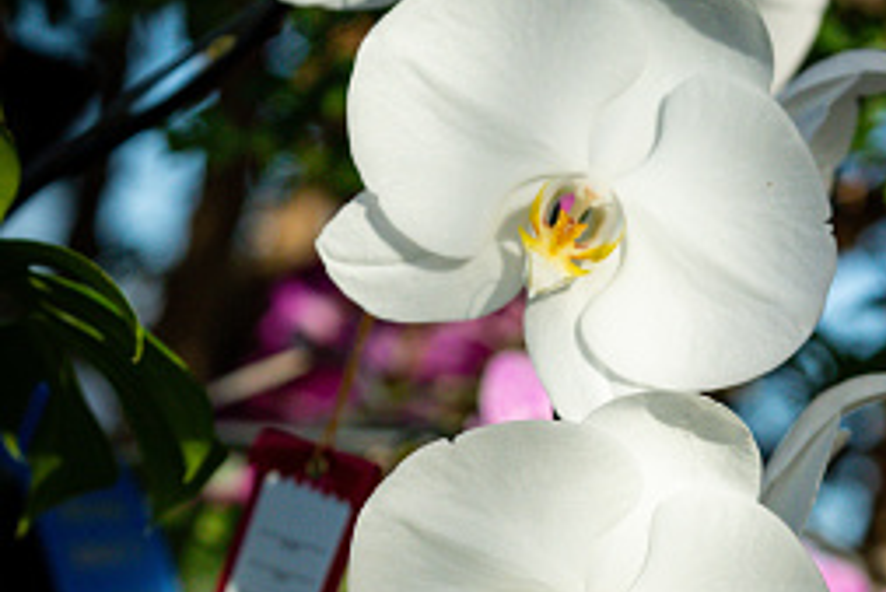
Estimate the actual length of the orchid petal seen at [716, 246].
close to 6 centimetres

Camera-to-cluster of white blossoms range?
Estimated at 46 centimetres.

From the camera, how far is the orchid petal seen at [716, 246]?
I'd say 45 centimetres.

